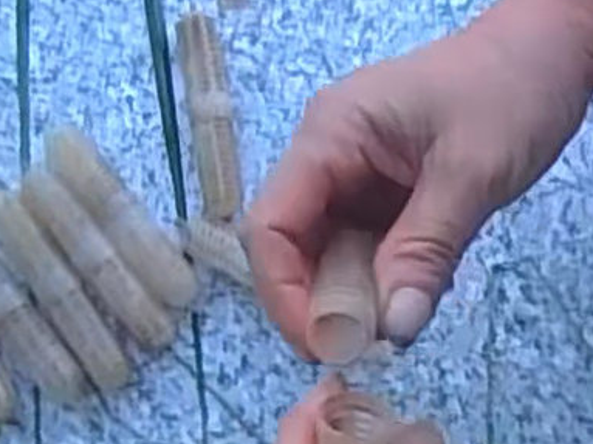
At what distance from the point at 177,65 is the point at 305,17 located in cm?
6.4

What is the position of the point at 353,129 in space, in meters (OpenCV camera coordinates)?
(0.016, -0.026, 0.284)

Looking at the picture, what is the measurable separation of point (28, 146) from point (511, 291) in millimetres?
221

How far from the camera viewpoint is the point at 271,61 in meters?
0.468

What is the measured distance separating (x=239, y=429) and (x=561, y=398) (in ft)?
0.444

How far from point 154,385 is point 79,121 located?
4.81 inches

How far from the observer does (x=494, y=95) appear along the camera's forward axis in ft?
0.941

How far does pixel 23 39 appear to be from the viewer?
465 mm

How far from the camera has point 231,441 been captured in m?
0.426

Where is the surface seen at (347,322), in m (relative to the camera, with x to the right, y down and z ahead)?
(0.014, 0.027, 0.279)

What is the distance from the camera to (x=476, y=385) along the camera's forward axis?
43.8 centimetres

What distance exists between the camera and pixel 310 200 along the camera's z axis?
286 millimetres

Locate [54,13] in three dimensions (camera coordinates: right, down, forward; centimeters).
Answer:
(-11.2, -9.7, 46.9)

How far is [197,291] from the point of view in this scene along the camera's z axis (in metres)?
0.430

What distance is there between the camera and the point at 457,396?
437 mm

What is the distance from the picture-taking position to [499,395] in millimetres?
437
